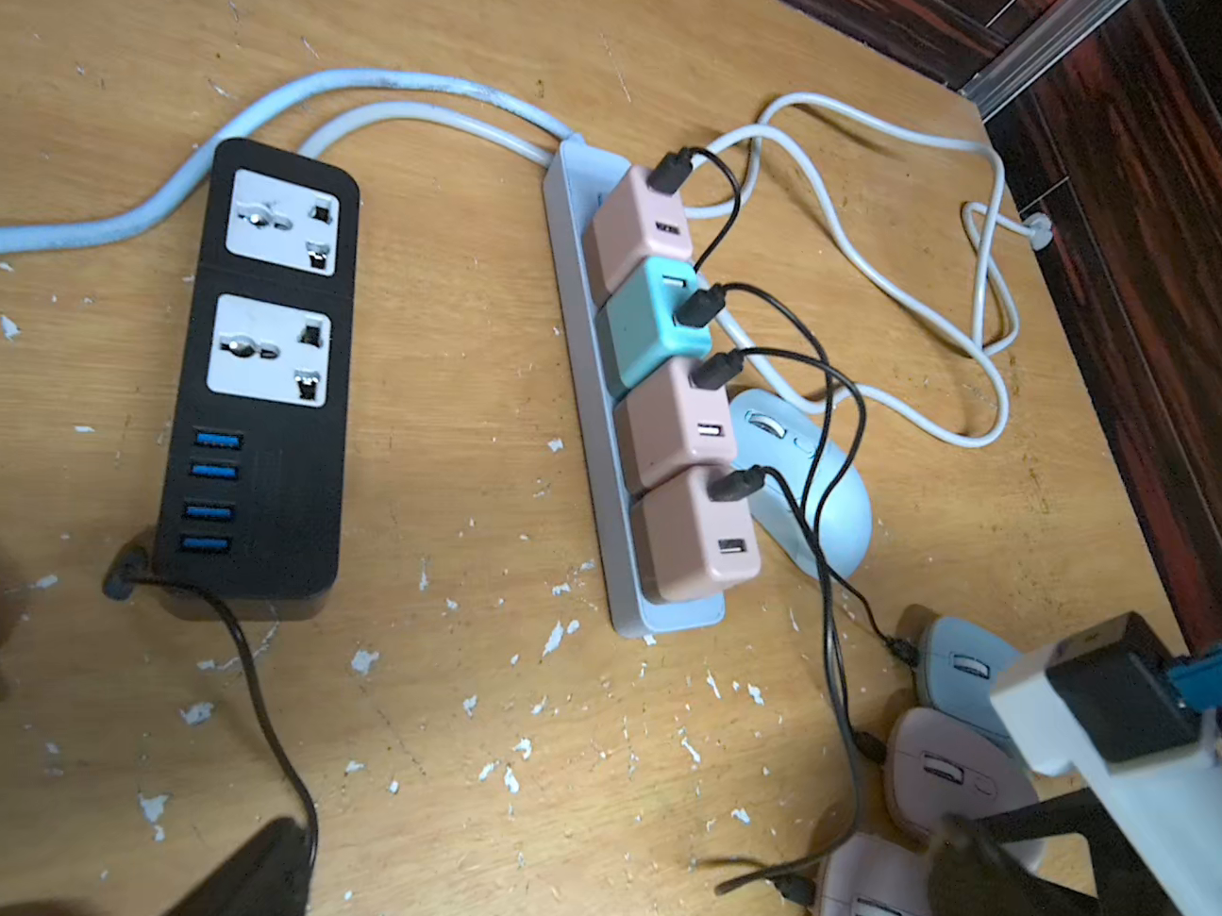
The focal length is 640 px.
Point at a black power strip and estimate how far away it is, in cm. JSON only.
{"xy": [252, 496], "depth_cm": 19.4}
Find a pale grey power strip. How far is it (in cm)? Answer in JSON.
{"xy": [585, 174], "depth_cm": 31.1}
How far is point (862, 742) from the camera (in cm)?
31.7
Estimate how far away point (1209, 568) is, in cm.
54.2
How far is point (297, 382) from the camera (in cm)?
21.2
